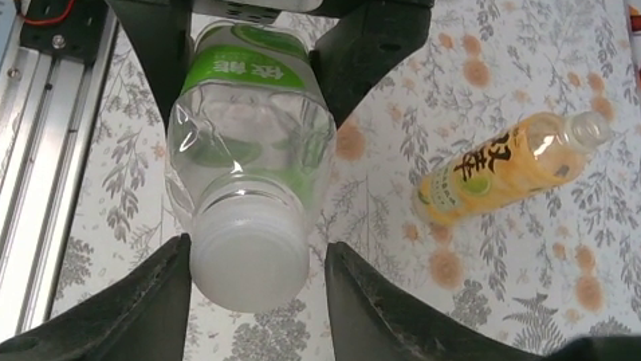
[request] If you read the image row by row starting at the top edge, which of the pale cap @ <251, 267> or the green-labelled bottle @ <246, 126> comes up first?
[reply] the green-labelled bottle
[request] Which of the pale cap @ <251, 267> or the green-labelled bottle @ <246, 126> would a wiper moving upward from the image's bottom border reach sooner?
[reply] the pale cap
